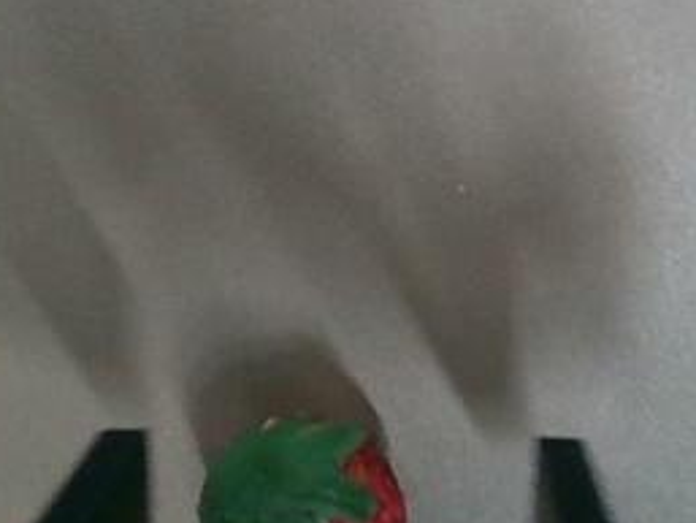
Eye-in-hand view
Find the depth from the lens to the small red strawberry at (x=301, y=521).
Around 16.2 centimeters
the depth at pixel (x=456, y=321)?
Around 17.1 centimeters
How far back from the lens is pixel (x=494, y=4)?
Around 15.4 centimeters
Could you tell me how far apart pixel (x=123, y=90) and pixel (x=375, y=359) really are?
Around 5.9 centimeters
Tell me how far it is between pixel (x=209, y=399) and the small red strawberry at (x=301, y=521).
Around 3.0 centimeters
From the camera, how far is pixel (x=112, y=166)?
Around 17.1 centimeters
